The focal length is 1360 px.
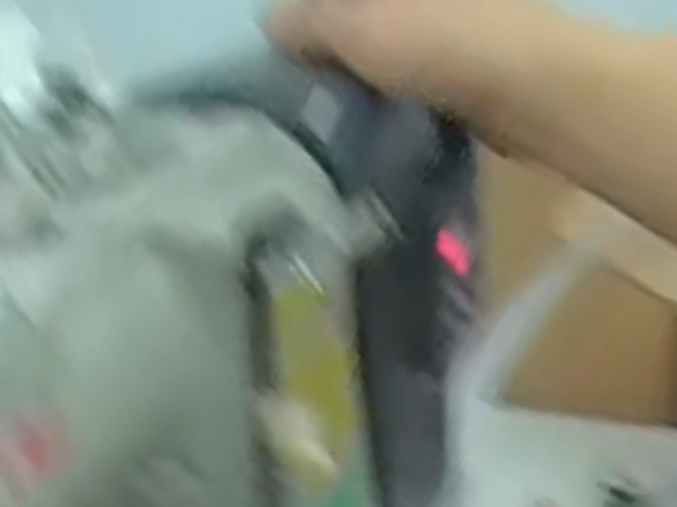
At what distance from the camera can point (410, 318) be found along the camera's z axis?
51.8cm

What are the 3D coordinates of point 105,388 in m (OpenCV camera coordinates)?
(-0.070, 0.040, 0.400)

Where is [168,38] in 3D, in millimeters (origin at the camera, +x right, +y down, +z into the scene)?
(-167, -210, 1332)

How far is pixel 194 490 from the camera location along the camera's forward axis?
41.6 centimetres

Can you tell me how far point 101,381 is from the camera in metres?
0.400

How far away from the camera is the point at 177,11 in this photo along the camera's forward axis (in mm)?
1310

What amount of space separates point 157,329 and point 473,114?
0.650 ft

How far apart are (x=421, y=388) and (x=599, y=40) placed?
0.150 metres

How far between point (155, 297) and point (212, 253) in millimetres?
22

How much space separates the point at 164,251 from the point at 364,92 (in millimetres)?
152

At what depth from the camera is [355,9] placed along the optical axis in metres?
0.591

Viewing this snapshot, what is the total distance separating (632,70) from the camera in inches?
18.21

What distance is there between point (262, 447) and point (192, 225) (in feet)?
0.241

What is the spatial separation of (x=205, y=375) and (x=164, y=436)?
0.080ft

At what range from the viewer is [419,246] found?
19.94 inches

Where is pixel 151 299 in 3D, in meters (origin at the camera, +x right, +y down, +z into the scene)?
(-0.055, 0.013, 0.393)

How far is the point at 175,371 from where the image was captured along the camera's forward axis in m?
0.399

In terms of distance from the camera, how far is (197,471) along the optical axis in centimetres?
41.1
